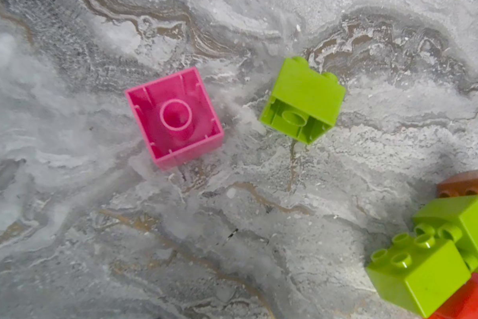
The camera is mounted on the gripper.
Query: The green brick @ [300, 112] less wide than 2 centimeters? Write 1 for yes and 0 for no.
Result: 0
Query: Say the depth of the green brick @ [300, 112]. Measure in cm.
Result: 12.3 centimeters
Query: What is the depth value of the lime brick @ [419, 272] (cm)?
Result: 11.9 centimeters
